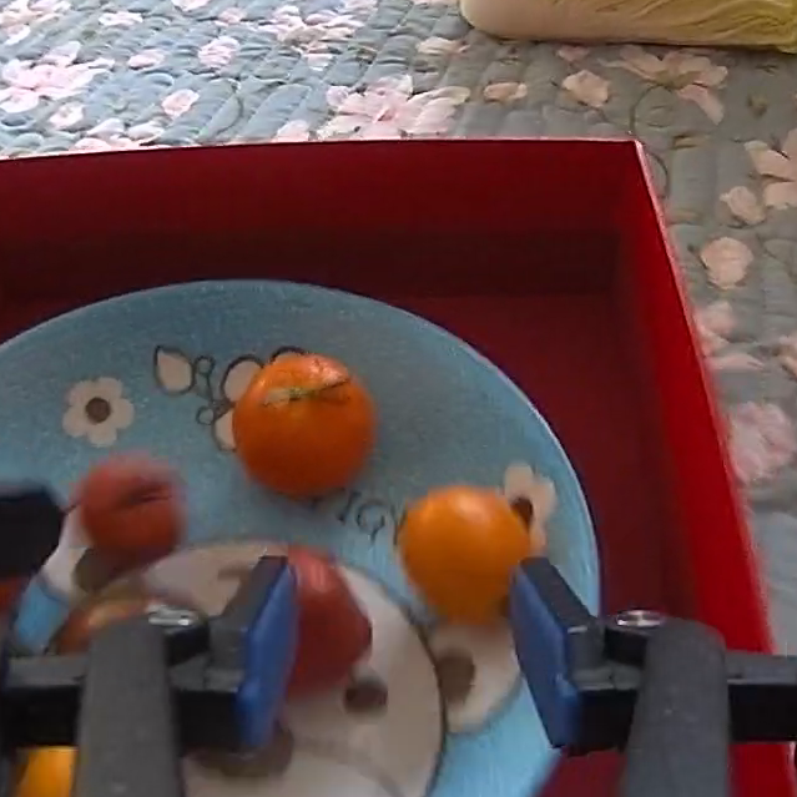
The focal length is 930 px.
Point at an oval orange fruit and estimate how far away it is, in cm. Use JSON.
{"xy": [301, 423], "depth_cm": 24.5}
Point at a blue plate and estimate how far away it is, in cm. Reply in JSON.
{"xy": [439, 750], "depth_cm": 20.2}
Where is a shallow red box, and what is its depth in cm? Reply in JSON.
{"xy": [536, 248], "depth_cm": 30.4}
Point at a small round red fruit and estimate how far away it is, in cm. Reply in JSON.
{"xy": [336, 631], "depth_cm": 20.9}
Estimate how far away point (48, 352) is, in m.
0.276
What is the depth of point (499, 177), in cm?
29.4
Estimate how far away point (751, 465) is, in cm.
27.2
